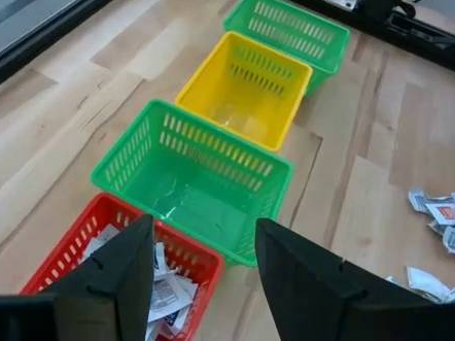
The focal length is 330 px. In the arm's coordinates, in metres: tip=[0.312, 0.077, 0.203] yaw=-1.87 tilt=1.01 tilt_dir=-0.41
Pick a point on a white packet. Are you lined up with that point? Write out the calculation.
White packet: at (170, 298)
Where the gripper would land, going straight down: (155, 337)
Gap right in the picture ≈ 0.009 m
Gap up in the picture ≈ 0.023 m
Picture right, in the arm's axes = (cos(yaw), sin(yaw)) = (cos(-1.87), sin(-1.87)) = (-0.295, -0.956)
Picture up, in the arm's axes = (-sin(yaw), cos(yaw)) = (0.956, -0.295)
Move = gap right × picture right + gap up × picture up = 0.009 × (-0.295, -0.956) + 0.023 × (0.956, -0.295) = (0.019, -0.015) m
Goal = tip + move = (0.312, 0.077) + (0.019, -0.015) = (0.331, 0.062) m
Distance to move = √(0.019² + (-0.015)²) = 0.024 m
Lined up (within 0.02 m)? 0.024 ≥ 0.02, so no
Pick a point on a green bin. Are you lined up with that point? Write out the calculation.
Green bin: at (181, 169)
Where the gripper would land, going straight down: (155, 337)
Gap right in the picture ≈ 0.024 m
Gap up in the picture ≈ 0.169 m
Picture right, in the arm's axes = (cos(yaw), sin(yaw)) = (cos(-1.87), sin(-1.87)) = (-0.295, -0.956)
Picture up, in the arm's axes = (-sin(yaw), cos(yaw)) = (0.956, -0.295)
Move = gap right × picture right + gap up × picture up = 0.024 × (-0.295, -0.956) + 0.169 × (0.956, -0.295) = (0.154, -0.073) m
Goal = tip + move = (0.312, 0.077) + (0.154, -0.073) = (0.466, 0.004) m
Distance to move = √(0.154² + (-0.073)²) = 0.170 m
Lined up (within 0.02 m)? 0.170 ≥ 0.02, so no
